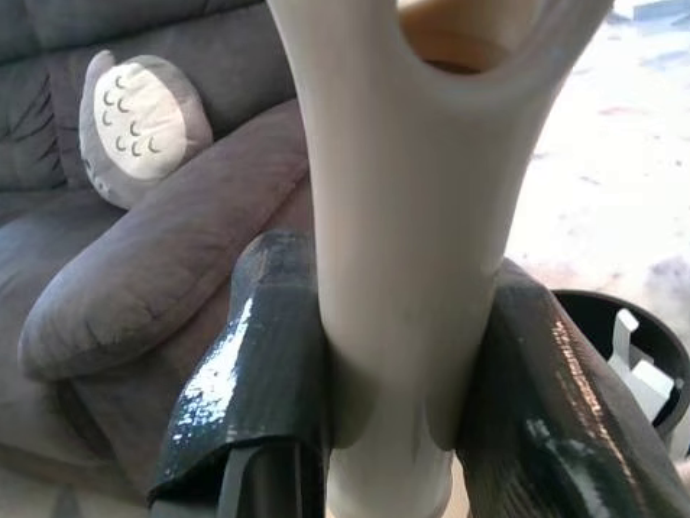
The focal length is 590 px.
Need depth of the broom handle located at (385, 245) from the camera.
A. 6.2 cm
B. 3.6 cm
A
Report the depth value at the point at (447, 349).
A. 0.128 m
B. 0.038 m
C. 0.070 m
C
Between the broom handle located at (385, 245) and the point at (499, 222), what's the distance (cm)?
1.3 cm
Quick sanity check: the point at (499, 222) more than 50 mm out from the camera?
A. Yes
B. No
A
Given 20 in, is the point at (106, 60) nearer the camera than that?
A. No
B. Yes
A
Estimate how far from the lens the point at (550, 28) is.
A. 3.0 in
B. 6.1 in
A
